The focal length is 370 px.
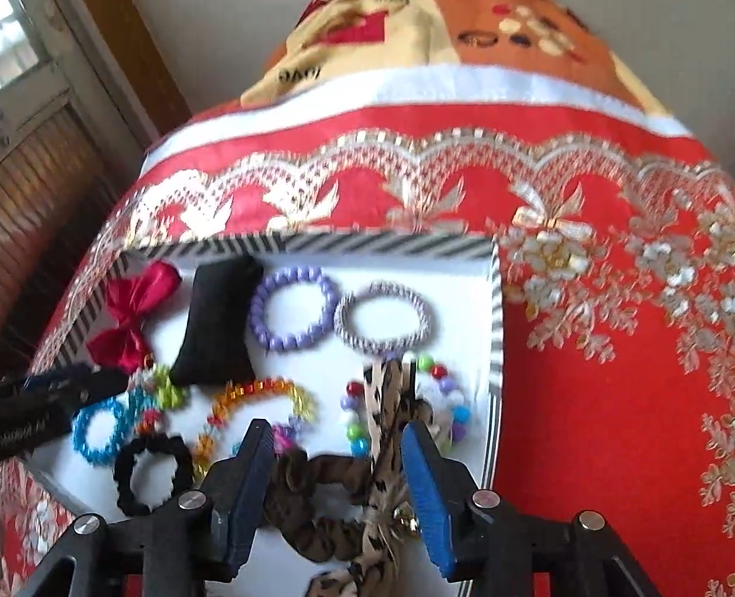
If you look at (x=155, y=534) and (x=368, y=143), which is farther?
(x=368, y=143)

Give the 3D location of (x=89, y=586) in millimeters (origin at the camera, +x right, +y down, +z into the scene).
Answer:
(-50, 52, 36)

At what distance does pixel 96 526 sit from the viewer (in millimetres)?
51

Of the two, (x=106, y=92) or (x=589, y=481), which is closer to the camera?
(x=589, y=481)

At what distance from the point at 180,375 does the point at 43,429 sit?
0.10 meters

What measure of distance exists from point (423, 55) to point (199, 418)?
40.3 cm

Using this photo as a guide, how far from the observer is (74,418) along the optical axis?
0.715 ft

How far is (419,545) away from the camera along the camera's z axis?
0.14 m

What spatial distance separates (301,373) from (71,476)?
210 millimetres

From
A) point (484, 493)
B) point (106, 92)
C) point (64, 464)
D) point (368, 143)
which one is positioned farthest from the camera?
point (106, 92)

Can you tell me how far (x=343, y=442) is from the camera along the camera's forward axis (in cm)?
18.5

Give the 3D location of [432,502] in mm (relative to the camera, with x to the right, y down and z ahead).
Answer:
(17, 49, 79)

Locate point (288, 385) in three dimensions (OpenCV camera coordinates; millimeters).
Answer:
(-46, 51, 208)

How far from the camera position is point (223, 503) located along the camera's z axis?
69 millimetres

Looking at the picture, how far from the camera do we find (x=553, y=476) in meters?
0.15

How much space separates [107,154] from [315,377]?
2.094 ft

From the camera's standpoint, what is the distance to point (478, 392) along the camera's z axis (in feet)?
0.62

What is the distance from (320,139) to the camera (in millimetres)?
336

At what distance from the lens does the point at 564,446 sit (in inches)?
6.39

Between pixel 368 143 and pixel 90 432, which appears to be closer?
pixel 90 432

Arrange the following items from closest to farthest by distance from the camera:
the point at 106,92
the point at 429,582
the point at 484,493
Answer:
the point at 484,493, the point at 429,582, the point at 106,92

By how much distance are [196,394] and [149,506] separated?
0.275 feet

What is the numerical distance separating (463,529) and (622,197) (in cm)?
31.7
